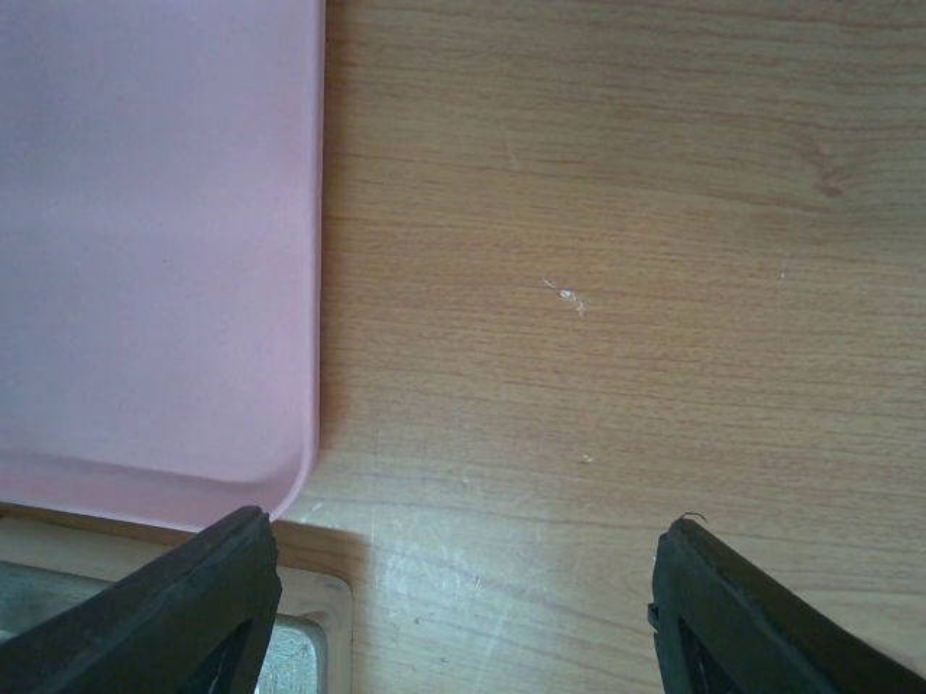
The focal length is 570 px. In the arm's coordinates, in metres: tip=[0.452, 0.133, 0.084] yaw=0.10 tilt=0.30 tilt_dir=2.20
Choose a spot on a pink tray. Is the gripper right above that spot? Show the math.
Pink tray: at (162, 122)
Spot straight below the gripper: (509, 417)
Error right in the image ~ -0.100 m
Error up in the image ~ 0.083 m
Image right, in the arm's axes = (cos(yaw), sin(yaw)) = (cos(0.10), sin(0.10)) = (0.995, 0.100)
Image up, in the arm's axes = (-sin(yaw), cos(yaw)) = (-0.100, 0.995)
Move = error right * image right + error up * image up = -0.100 * (0.995, 0.100) + 0.083 * (-0.100, 0.995) = (-0.108, 0.073) m
New position = tip + move = (0.452, 0.133) + (-0.108, 0.073) = (0.344, 0.206) m
Distance to move = sqrt((-0.108)**2 + 0.073**2) = 0.130 m
Lined up (within 0.02 m)? 0.130 >= 0.02, so no
